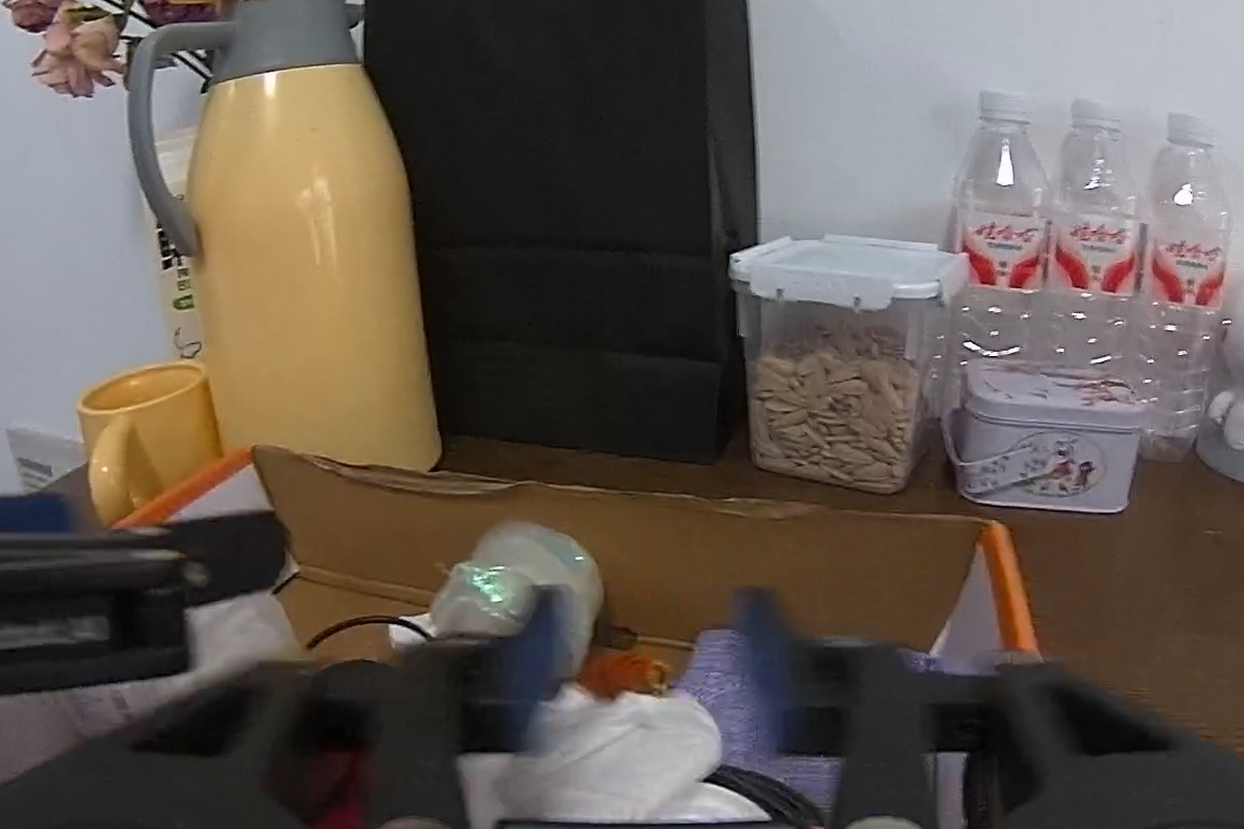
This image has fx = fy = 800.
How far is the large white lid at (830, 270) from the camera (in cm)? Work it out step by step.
Actual size ≈ 12.5 cm
Endpoints: (732, 261), (962, 282)
Apparent size = sqrt((962 - 732)^2 + (282 - 261)^2) = 231 px
Distance = focal length * actual size / apparent size = 800 * 12.5 / 231 = 43.3 cm
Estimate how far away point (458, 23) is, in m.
0.450
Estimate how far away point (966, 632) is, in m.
0.250
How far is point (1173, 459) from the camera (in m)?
0.451
